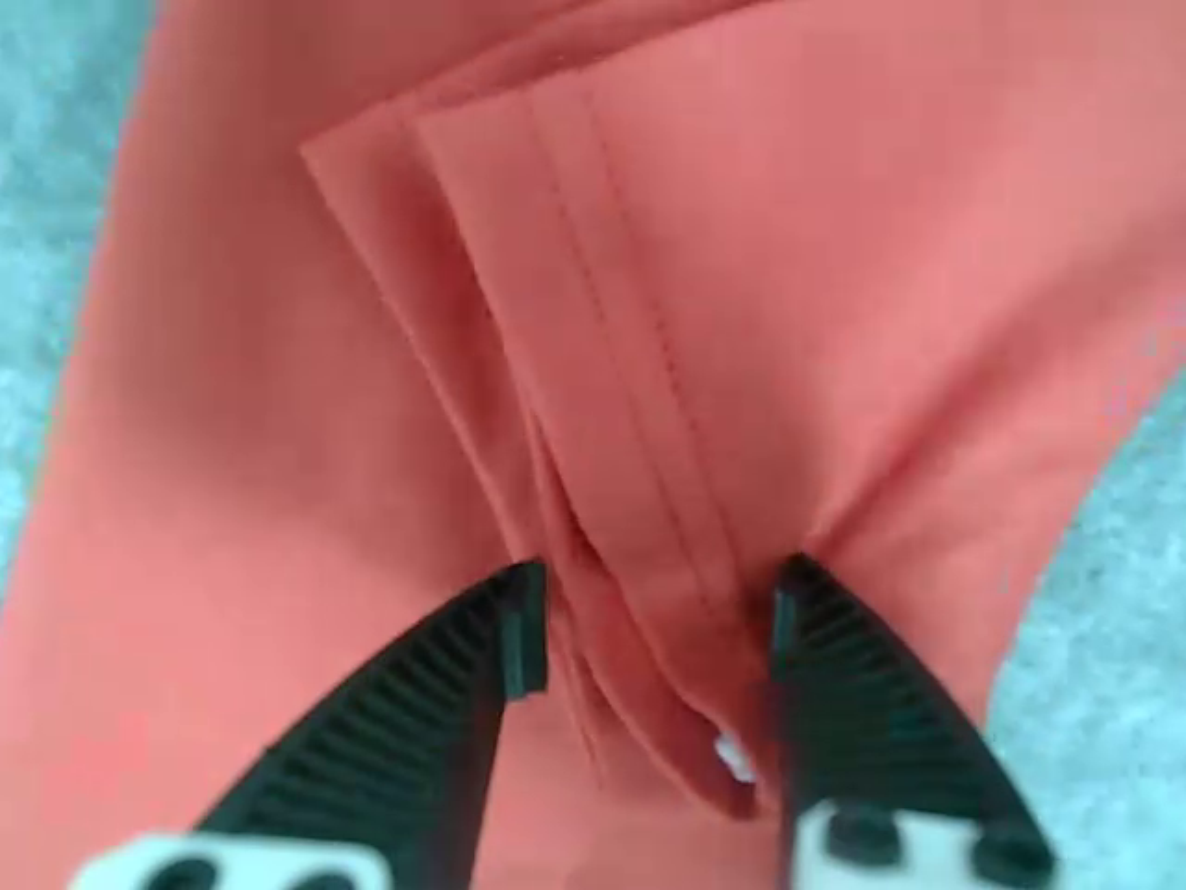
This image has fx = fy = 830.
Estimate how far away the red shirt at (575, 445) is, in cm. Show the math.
Actual size ≈ 14.2 cm
Endpoints: (50, 445), (1114, 445)
Apparent size = 1114 − 50 = 1064 px
Depth = focal length × actual size / apparent size = 830 × 14.2 / 1064 = 11.1 cm
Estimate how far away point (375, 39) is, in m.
0.093
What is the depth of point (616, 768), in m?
0.134
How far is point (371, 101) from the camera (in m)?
0.096
